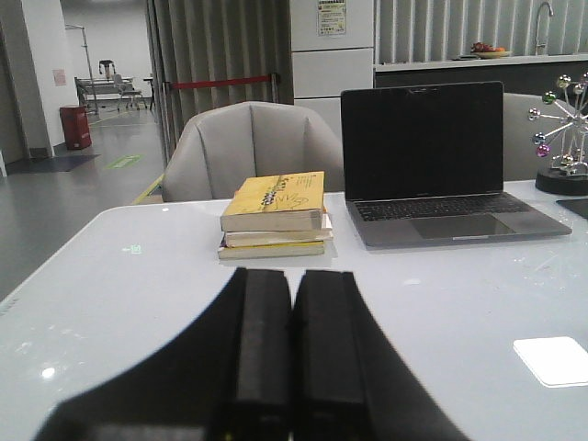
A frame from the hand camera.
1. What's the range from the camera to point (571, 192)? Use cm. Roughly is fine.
~84 cm
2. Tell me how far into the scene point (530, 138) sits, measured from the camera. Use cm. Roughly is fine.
~104 cm
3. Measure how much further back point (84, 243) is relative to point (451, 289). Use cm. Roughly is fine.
~21 cm
